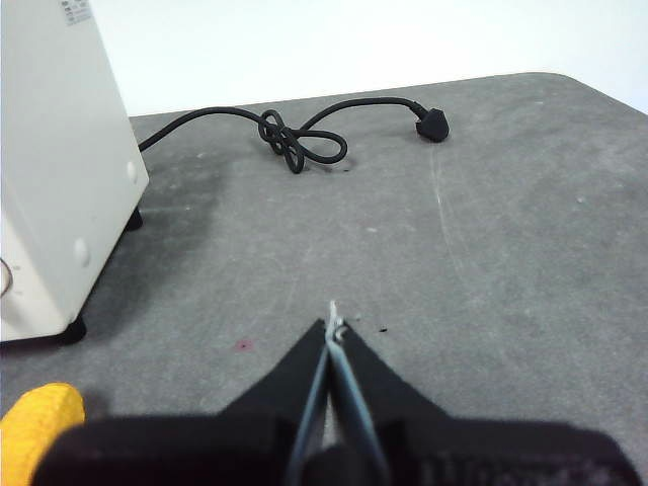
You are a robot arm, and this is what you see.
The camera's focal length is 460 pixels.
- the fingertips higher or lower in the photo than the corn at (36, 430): higher
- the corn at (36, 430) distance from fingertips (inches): 6.7
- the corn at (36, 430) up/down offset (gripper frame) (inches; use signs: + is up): -3.4
